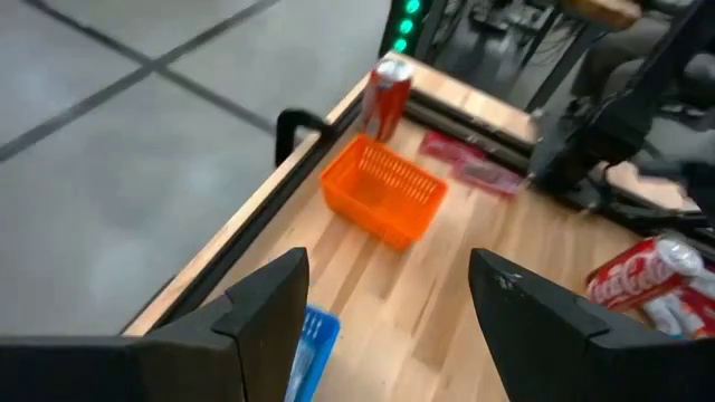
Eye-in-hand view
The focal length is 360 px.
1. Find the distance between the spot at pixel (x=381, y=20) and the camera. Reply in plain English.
The depth of the spot at pixel (x=381, y=20) is 2.617 meters.
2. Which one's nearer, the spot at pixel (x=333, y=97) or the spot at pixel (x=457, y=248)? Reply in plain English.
The spot at pixel (x=333, y=97) and the spot at pixel (x=457, y=248) differ in depth, and the closer of them is the spot at pixel (x=457, y=248).
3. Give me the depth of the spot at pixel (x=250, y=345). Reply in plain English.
The spot at pixel (x=250, y=345) is at a depth of 0.063 meters.
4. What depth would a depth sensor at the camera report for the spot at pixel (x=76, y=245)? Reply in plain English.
Along the camera's viewing axis, the spot at pixel (x=76, y=245) is 1.264 meters out.
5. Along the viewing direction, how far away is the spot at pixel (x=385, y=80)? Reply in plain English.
Relative to the camera, the spot at pixel (x=385, y=80) sits at a depth of 0.521 meters.
